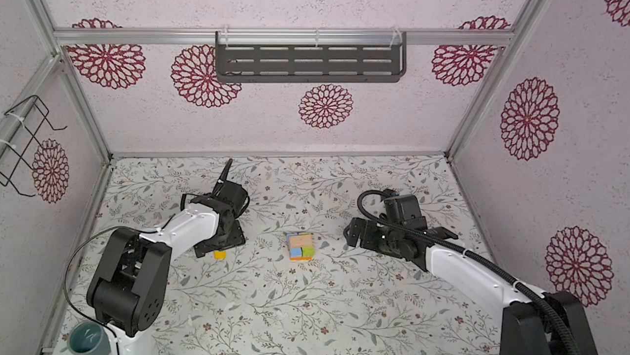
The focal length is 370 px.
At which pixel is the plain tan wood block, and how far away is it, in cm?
(303, 241), 96.9 cm
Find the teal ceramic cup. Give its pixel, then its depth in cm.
(87, 340), 83.9 cm
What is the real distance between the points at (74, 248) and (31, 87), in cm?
45.7
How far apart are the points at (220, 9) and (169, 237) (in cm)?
62.7
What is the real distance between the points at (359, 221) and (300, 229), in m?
0.248
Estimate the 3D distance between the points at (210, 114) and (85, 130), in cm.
39.9
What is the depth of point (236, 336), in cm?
86.1
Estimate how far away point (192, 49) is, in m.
1.000
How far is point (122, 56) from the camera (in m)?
1.003
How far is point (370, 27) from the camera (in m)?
0.952
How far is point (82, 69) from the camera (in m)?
1.035
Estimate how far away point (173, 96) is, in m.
1.109
